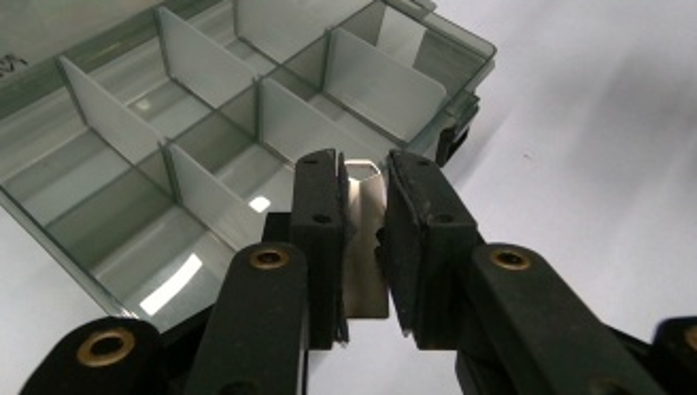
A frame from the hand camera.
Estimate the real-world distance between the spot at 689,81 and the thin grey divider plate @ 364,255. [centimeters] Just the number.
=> 32.0
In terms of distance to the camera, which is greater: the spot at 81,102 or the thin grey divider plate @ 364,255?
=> spot at 81,102
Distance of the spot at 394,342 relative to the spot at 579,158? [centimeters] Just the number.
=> 15.0
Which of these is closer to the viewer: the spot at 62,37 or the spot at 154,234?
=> spot at 154,234
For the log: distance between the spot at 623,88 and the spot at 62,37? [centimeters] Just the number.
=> 33.1
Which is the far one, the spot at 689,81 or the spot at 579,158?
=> spot at 689,81
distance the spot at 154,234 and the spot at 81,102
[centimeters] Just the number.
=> 6.7
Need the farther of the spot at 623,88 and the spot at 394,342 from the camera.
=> spot at 623,88
